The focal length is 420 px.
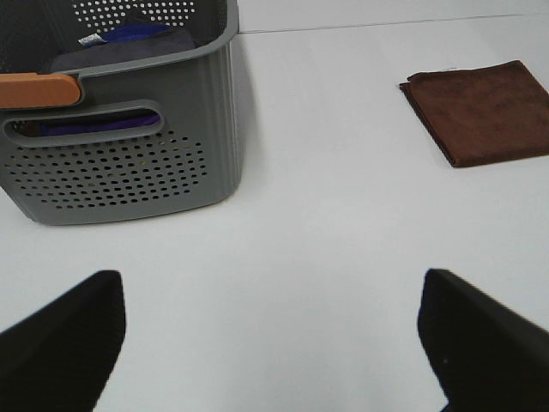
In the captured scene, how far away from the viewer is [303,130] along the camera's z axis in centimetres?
51.1

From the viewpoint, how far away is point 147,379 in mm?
334

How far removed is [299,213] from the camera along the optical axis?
1.423ft

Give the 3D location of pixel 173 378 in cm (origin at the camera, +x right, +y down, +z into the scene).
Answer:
(-7.8, 15.0, 33.4)

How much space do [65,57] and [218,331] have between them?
38.7 centimetres

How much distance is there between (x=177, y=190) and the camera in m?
0.40

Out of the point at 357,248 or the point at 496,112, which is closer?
the point at 357,248

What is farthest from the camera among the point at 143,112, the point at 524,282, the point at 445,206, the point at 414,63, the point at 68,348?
the point at 414,63

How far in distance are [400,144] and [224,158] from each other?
220mm

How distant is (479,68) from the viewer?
57.3cm

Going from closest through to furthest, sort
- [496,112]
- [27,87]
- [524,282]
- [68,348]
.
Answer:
[68,348] → [27,87] → [524,282] → [496,112]

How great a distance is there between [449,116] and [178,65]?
0.35 meters

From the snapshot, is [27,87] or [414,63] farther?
[414,63]

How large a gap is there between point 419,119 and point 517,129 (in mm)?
108

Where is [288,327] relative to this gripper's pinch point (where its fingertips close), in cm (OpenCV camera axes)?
(1.3, 8.7, 23.9)

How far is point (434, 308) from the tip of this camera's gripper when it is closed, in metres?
0.04

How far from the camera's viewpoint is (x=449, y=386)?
105 millimetres

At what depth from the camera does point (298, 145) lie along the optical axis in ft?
1.63

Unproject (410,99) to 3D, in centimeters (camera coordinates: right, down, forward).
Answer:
(17.5, -11.2, 54.0)

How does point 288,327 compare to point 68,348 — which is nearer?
point 68,348

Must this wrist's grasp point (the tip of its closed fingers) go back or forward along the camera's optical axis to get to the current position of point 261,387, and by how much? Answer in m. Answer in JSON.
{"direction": "forward", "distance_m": 0.209}

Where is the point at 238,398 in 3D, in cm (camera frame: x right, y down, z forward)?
(-2.7, 16.1, 32.5)

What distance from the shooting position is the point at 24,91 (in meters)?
0.28

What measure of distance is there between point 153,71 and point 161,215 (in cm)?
18.0

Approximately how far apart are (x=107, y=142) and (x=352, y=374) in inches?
10.51

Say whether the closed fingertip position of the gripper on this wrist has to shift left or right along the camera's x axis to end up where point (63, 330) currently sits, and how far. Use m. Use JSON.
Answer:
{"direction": "left", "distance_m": 0.043}

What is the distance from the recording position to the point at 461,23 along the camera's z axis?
65.1cm
